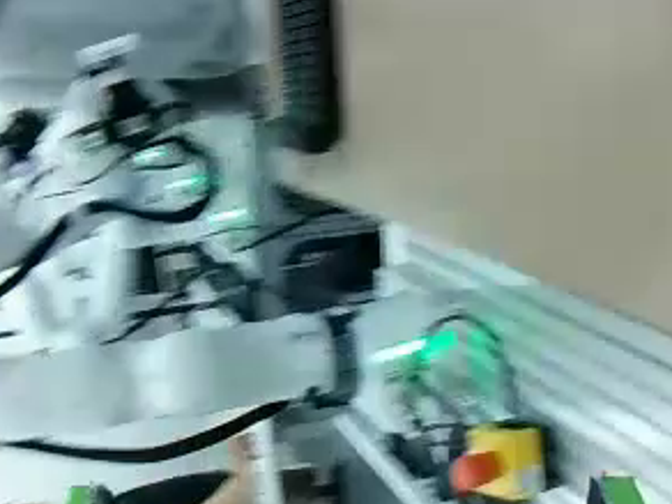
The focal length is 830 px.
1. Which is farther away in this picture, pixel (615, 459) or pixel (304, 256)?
pixel (304, 256)
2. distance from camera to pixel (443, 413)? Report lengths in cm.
107.0 cm
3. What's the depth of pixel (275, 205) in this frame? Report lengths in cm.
225.2 cm
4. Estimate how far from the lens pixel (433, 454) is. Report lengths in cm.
117.3 cm
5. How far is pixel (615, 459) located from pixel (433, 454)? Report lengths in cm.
44.7 cm
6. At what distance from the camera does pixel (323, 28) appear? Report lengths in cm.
89.2 cm
